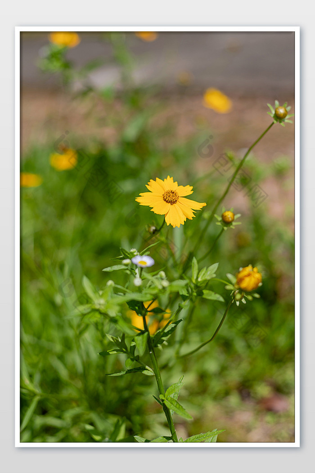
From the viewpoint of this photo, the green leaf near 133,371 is 15.1 in away.
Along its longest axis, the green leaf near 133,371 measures 1.3 in.
